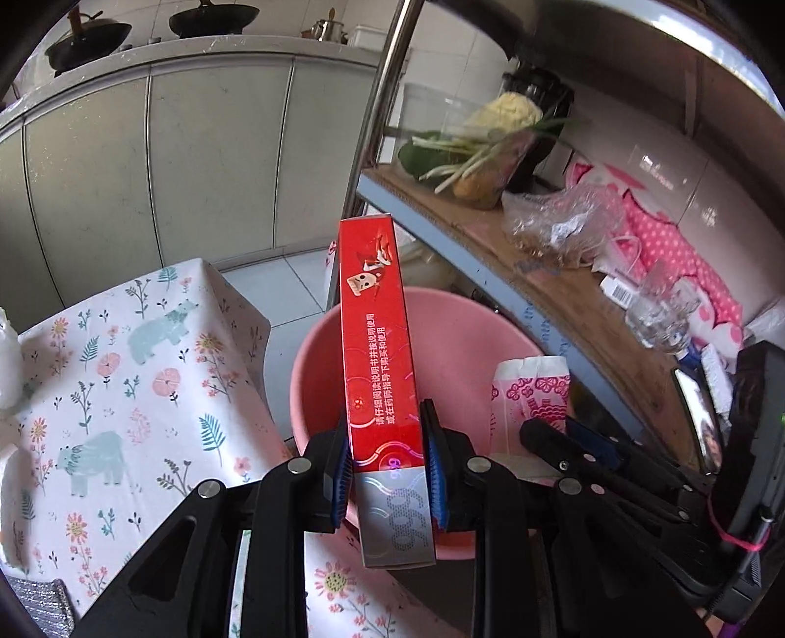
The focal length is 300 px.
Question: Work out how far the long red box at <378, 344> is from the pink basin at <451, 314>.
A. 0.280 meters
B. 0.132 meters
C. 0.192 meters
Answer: C

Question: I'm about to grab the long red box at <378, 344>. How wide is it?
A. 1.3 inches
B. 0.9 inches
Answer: B

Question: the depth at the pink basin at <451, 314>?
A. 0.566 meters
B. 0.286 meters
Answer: B

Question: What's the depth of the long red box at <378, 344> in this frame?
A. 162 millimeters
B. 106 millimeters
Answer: B

